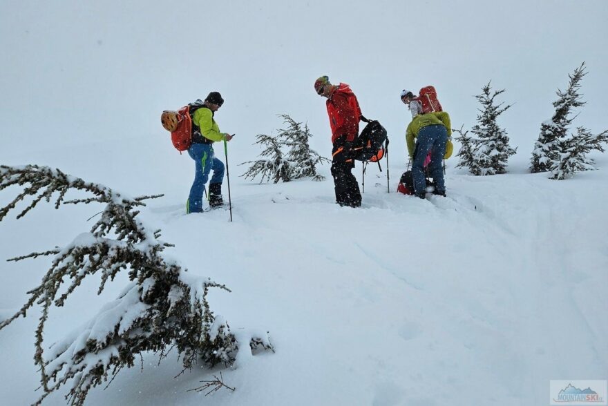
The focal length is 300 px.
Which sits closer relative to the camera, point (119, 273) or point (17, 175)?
point (17, 175)

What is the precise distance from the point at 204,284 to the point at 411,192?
5.88 metres

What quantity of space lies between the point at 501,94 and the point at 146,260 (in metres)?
27.7

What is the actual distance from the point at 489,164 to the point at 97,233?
10778mm

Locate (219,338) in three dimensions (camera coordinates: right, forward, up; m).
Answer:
(-0.51, 1.82, -0.81)

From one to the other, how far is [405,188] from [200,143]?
4.48 m

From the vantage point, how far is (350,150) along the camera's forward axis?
5926 mm

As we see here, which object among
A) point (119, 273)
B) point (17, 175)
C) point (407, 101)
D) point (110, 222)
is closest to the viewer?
point (17, 175)

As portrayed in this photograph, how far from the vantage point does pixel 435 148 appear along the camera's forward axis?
6387 mm

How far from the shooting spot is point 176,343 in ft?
5.79

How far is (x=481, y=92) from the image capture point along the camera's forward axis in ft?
80.6

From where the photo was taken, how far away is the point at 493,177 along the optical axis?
7.86 metres

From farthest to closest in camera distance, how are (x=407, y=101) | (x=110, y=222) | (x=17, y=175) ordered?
(x=407, y=101), (x=110, y=222), (x=17, y=175)

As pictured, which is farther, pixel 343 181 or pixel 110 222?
pixel 343 181

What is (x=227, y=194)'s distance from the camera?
8023 millimetres

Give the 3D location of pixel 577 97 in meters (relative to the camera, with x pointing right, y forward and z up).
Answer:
(7.53, 8.37, 2.92)

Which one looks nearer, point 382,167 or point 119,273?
point 119,273

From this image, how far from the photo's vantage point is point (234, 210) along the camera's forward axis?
595cm

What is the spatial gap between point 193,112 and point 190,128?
0.31 metres

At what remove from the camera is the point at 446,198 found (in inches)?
224

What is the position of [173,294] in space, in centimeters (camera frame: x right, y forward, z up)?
(-70, 162, -49)

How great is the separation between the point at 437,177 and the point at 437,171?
4.6 inches

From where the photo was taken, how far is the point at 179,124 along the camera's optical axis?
572 centimetres
